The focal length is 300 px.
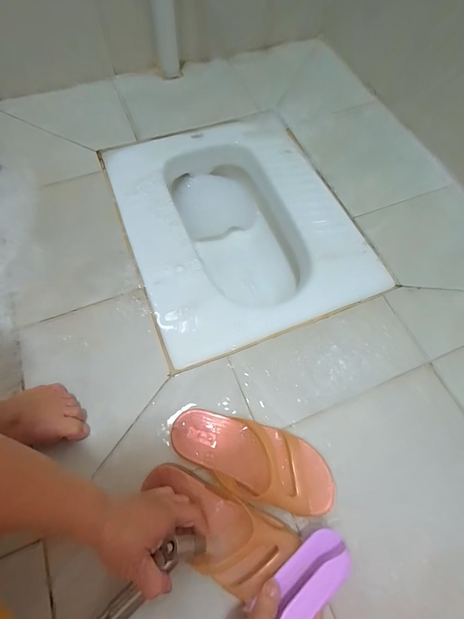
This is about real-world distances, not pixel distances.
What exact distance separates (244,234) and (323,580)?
0.627 meters

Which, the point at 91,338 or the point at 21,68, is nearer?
the point at 91,338

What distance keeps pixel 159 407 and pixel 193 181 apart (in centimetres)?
53.5

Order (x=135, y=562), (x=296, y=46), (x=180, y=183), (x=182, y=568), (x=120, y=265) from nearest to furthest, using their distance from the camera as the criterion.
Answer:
(x=135, y=562)
(x=182, y=568)
(x=120, y=265)
(x=180, y=183)
(x=296, y=46)

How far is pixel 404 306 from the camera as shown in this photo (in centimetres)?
53.5

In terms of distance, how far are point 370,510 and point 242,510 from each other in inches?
6.78

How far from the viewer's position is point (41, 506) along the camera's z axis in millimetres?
246

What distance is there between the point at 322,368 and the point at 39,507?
39.1 centimetres

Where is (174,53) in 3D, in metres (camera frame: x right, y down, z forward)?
(-0.133, -0.593, 0.697)

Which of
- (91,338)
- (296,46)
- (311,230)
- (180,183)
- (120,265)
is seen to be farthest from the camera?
(296,46)

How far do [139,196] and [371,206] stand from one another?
0.476 metres

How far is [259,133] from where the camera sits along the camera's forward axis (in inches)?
27.93

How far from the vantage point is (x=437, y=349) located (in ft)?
1.649

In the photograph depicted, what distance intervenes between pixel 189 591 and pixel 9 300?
50.4 centimetres

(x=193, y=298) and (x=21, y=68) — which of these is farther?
(x=21, y=68)

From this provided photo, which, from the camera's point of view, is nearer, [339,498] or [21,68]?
[339,498]

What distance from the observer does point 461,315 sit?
1.747 feet

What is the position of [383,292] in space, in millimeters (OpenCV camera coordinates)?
(274, -30, 542)

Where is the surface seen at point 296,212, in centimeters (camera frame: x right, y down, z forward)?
(13.8, -20.7, 64.2)

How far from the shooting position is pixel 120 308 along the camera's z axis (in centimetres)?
51.2

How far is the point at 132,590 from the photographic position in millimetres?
324

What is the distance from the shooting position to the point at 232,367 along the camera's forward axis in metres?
0.482

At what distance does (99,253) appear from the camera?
562mm
